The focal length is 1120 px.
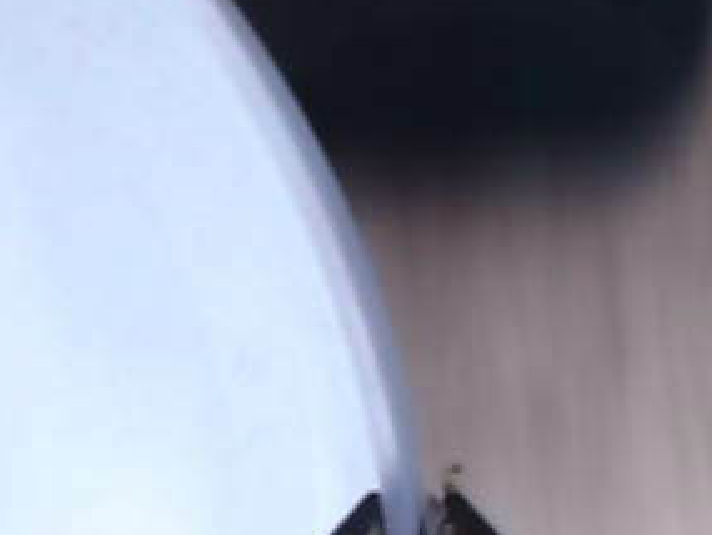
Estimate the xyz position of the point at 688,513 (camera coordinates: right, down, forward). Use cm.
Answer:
(6.5, 4.8, 21.6)

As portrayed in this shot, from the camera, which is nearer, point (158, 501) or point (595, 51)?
point (158, 501)

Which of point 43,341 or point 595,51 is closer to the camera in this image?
point 43,341

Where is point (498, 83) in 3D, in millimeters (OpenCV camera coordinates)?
(28, -36, 223)

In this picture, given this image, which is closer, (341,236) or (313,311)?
(341,236)

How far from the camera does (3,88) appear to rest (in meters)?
0.168

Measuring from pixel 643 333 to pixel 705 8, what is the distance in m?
0.062

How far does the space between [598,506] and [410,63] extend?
0.098 metres

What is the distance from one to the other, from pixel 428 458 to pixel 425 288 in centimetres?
3.7

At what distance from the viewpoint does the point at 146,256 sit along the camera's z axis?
0.162m

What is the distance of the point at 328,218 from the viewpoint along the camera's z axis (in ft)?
0.412

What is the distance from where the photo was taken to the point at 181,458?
0.166 metres

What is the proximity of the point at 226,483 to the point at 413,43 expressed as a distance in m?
0.109

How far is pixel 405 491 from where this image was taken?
122 millimetres

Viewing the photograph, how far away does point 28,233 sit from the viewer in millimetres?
175

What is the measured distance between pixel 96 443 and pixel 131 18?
0.066 m

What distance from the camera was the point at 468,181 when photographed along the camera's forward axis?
23.4 centimetres

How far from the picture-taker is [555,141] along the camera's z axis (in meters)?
0.219

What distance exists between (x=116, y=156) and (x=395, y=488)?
0.067m

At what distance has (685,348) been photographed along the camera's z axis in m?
0.214

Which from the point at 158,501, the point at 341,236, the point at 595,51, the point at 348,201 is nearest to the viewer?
the point at 341,236

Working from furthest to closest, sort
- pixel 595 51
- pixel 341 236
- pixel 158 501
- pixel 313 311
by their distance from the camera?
pixel 595 51
pixel 158 501
pixel 313 311
pixel 341 236

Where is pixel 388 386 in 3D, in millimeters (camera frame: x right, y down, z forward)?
(4, 13, 123)
